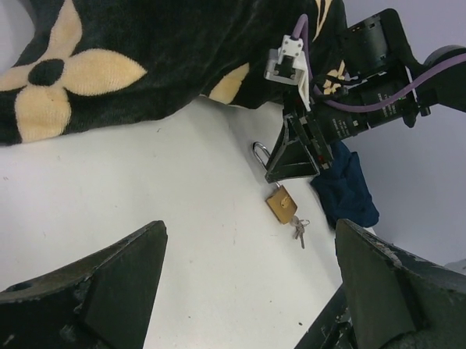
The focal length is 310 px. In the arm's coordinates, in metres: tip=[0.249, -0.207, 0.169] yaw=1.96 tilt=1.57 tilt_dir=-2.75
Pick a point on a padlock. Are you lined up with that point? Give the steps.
Padlock: pixel (282, 203)
Where the gripper would land if it went straight down: (109, 305)
Gap right in the picture: about 0.207 m
Gap up in the picture: about 0.197 m
Picture right, in the arm's axes = (cos(yaw), sin(yaw)) = (cos(1.96), sin(1.96)) = (-0.379, 0.925)
Picture up, in the arm's axes = (-sin(yaw), cos(yaw)) = (-0.925, -0.379)
Move = gap right * picture right + gap up * picture up = 0.207 * (-0.379, 0.925) + 0.197 * (-0.925, -0.379) = (-0.261, 0.117) m
New position = tip + move = (0.249, -0.207) + (-0.261, 0.117) = (-0.012, -0.090) m
Length of the move = sqrt((-0.261)^2 + 0.117^2) = 0.286 m
Lined up (within 0.02 m)? 0.286 >= 0.02, so no
